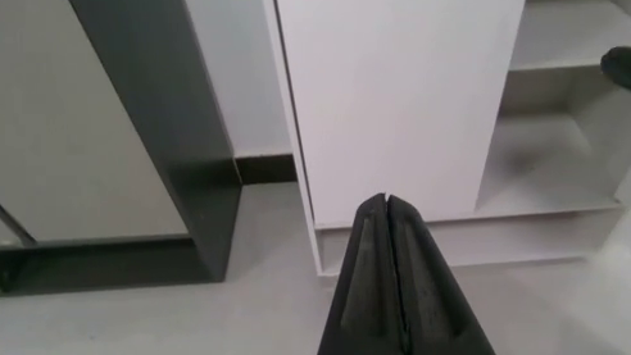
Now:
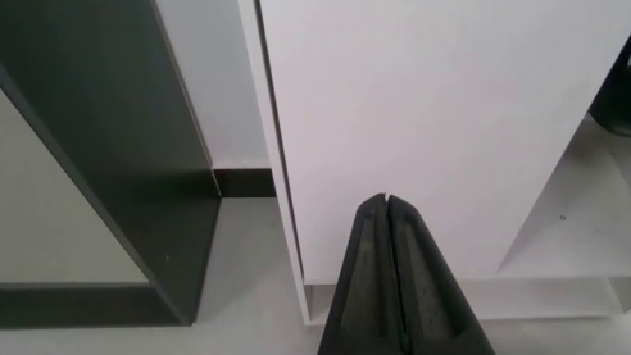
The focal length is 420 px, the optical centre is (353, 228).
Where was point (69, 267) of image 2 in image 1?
[126, 222]
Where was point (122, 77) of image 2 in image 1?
[166, 68]
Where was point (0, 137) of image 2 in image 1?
[88, 101]
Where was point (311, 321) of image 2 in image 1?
[323, 272]
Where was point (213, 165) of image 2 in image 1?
[235, 155]
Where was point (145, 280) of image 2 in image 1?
[185, 234]
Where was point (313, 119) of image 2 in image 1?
[313, 72]
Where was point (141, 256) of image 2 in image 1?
[183, 209]
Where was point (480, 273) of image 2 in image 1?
[460, 215]
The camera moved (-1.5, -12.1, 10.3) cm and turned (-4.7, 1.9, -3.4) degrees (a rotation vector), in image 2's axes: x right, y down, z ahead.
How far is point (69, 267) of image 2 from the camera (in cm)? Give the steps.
Same point in image 1: (126, 222)
Lens distortion: small
Corrected for the turn = (126, 222) rotated by (4.7, -1.9, 3.4) degrees = (108, 173)
Disparity in y = 173 - 267 = -94 px
Pixels from centre = 173 - 228 = -55 px
Depth = (focal length * move down - pixels from centre * move ahead) / disparity = (420 * (-12.1) - (-55) * 10.3) / (-94) = (-5082 - (-566.5)) / (-94) = -4515.5 / (-94) = 48.0 cm
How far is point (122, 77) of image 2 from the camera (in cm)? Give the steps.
Same point in image 1: (166, 68)
Lens distortion: small
Corrected for the turn = (166, 68) rotated by (4.7, -1.9, 3.4) degrees = (153, 12)
Disparity in y = 12 - 77 = -65 px
Pixels from centre = 12 - 228 = -216 px
Depth = (focal length * move down - pixels from centre * move ahead) / disparity = (420 * (-12.1) - (-216) * 10.3) / (-65) = (-5082 - (-2224.8)) / (-65) = -2857.2 / (-65) = 44.0 cm
